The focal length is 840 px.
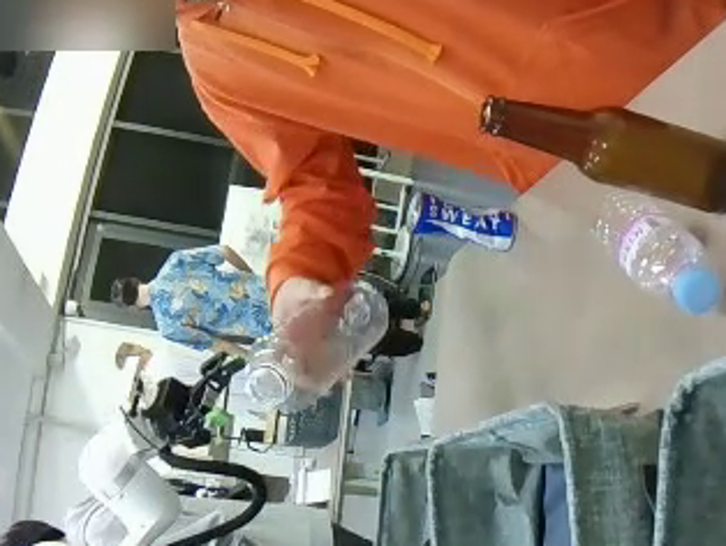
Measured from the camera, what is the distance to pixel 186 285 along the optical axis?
448.2 cm

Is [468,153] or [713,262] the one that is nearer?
[713,262]

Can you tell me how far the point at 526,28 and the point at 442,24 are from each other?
84mm

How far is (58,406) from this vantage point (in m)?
5.644

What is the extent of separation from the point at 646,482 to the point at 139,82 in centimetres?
636.8

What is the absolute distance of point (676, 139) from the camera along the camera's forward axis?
1.750 ft

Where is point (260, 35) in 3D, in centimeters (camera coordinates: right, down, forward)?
(-11.7, -25.7, 88.4)

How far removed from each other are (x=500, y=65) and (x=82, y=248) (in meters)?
5.614

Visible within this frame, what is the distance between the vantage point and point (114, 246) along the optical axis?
6022mm

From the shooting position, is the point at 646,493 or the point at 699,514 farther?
the point at 646,493

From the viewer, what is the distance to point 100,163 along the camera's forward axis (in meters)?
6.144

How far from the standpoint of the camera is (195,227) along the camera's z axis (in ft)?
20.085

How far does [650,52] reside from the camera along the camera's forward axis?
0.820m

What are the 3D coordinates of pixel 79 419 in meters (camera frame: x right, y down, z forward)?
(-2.029, 0.979, 5.631)

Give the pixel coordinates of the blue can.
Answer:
(461, 220)

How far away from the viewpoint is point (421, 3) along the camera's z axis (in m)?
0.806

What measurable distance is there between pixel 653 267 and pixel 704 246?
0.048 m

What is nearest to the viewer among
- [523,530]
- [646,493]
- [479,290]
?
[646,493]
